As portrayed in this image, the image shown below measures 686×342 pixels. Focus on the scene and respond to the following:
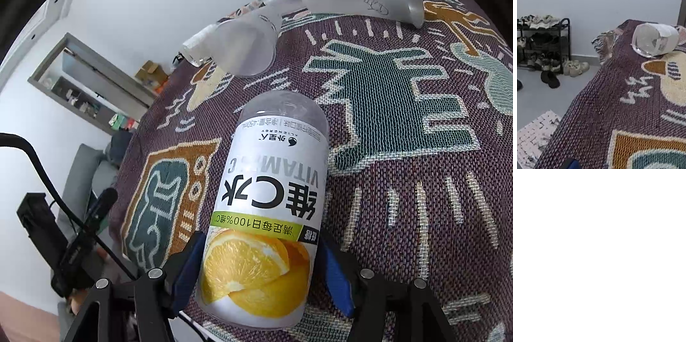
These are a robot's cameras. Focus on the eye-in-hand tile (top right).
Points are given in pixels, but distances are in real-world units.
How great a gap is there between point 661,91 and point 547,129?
491 mm

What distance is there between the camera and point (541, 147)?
0.58 meters

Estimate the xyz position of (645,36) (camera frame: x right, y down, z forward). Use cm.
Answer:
(8.6, -9.7, 38.2)

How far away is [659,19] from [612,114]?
1.64 m

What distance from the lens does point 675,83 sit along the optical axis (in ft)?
1.01

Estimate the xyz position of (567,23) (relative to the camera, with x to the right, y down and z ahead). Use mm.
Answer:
(-365, -596, 1861)

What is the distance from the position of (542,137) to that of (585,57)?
4.832 ft

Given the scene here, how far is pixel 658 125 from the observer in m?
0.22

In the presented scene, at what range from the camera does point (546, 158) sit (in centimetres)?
14.1

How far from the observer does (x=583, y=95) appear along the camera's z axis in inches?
8.27

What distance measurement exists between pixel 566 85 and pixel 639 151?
1610mm

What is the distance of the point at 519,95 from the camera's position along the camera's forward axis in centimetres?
164.4

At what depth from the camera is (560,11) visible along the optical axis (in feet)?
6.04

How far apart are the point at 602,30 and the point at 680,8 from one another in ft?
2.46

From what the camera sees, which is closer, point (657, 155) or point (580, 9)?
point (657, 155)

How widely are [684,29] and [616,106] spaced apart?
377mm

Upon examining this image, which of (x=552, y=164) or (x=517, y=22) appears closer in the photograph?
(x=552, y=164)

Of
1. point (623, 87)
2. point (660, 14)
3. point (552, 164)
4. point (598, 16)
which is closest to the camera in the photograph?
point (552, 164)

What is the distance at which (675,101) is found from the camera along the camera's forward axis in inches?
10.37

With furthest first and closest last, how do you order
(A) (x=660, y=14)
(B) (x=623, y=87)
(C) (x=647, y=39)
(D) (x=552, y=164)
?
(A) (x=660, y=14)
(C) (x=647, y=39)
(B) (x=623, y=87)
(D) (x=552, y=164)

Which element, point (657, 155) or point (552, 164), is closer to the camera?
point (552, 164)

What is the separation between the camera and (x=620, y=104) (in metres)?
0.24

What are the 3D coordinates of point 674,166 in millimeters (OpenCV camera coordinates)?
(68, 79, 167)
